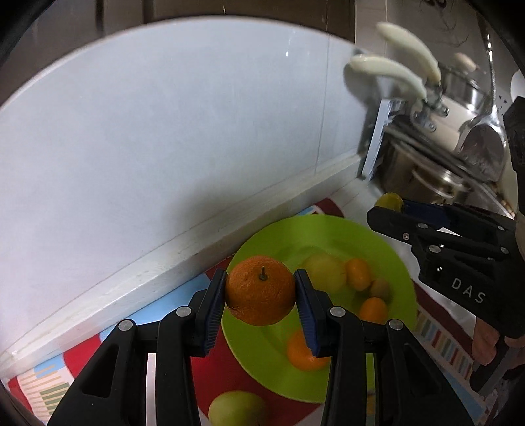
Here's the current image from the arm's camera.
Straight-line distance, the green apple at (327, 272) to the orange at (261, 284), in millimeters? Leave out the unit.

99

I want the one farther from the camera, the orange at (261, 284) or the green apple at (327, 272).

green apple

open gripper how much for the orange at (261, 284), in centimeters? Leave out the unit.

3.7

